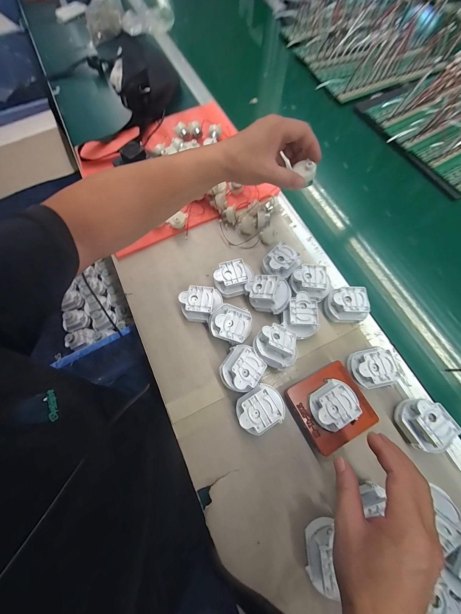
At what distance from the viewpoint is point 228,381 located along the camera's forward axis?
1.195 feet

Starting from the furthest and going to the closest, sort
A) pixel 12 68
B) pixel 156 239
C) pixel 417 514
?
1. pixel 12 68
2. pixel 156 239
3. pixel 417 514

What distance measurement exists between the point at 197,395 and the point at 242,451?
107mm

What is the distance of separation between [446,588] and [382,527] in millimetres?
191

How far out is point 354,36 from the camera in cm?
68.7

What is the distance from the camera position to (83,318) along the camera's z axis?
2.365 feet

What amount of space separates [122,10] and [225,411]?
1.199 m

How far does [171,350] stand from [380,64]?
931 millimetres

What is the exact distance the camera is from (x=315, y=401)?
0.355 meters

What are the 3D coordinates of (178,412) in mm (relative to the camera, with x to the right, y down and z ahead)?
(-82, 167, 381)

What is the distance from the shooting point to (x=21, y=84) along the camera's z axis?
1178 mm

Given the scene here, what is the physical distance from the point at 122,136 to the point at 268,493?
78.2cm

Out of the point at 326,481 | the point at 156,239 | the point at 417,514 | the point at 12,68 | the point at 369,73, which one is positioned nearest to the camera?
the point at 417,514

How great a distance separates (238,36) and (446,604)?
1950 mm

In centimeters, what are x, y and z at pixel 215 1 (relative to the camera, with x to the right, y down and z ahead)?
(-7.1, -145.6, 114.7)

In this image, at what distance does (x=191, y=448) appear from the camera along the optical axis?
36.3cm

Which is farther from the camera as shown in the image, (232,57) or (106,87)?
(232,57)

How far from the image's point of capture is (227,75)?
1.353 meters

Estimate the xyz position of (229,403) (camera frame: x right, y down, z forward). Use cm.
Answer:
(-0.2, 15.3, 38.1)

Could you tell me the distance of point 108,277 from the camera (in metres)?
0.732

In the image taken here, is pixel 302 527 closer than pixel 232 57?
Yes

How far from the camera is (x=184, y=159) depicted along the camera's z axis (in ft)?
0.995
